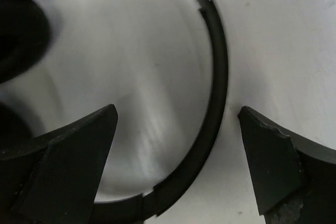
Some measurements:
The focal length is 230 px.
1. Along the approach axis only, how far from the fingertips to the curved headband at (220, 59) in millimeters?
Approx. 20 mm.
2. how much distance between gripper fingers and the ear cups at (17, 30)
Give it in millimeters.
I estimate 106 mm.
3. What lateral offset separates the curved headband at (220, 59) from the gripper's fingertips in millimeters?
Close to 26 mm right.
